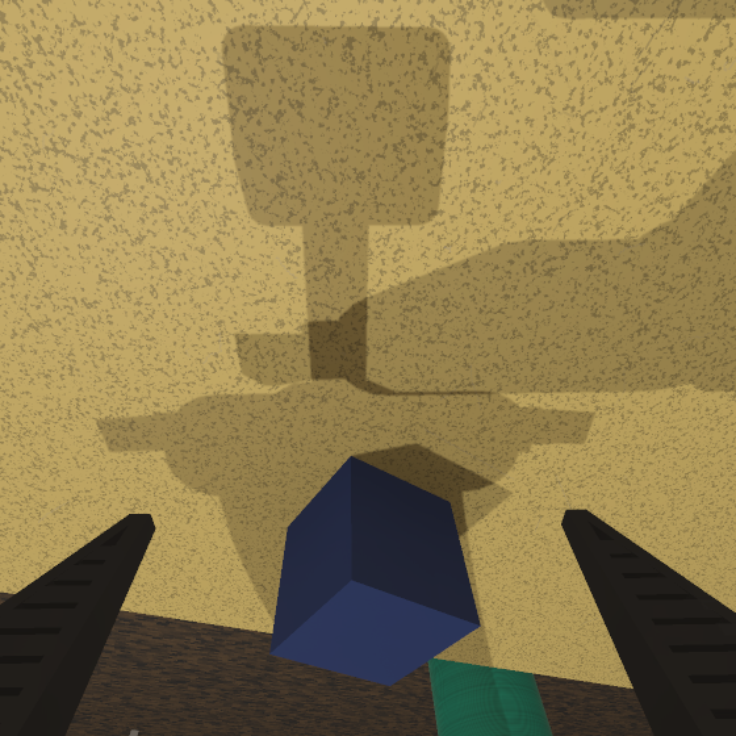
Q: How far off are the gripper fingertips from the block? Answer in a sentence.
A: The straight-line distance between the gripper tips and the block is 1.1 inches.
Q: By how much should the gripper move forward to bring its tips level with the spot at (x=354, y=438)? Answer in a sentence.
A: Only counting the approach direction, the spot at (x=354, y=438) is forward of the fingertip plane by 1.8 inches.
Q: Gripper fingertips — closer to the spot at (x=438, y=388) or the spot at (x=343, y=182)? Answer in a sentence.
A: Out of the spot at (x=438, y=388) and the spot at (x=343, y=182), the TCP is closer to the spot at (x=438, y=388).
